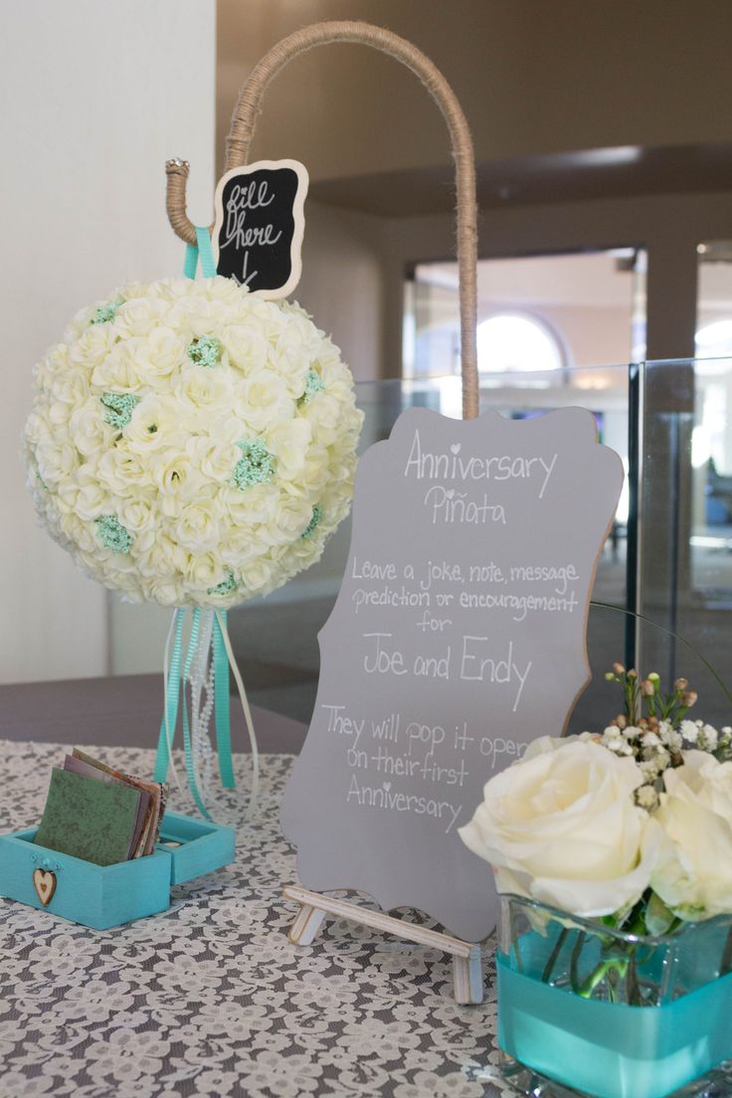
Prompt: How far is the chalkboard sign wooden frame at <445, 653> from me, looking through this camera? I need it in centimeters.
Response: about 117.8 centimeters

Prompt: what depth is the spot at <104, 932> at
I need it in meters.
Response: about 1.208 meters

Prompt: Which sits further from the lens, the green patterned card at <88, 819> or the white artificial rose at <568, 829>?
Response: the green patterned card

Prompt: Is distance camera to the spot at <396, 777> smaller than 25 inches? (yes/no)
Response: no

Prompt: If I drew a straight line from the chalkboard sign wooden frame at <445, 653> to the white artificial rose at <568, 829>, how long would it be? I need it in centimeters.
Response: about 27.0 centimeters

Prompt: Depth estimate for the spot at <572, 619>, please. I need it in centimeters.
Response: about 112.3 centimeters

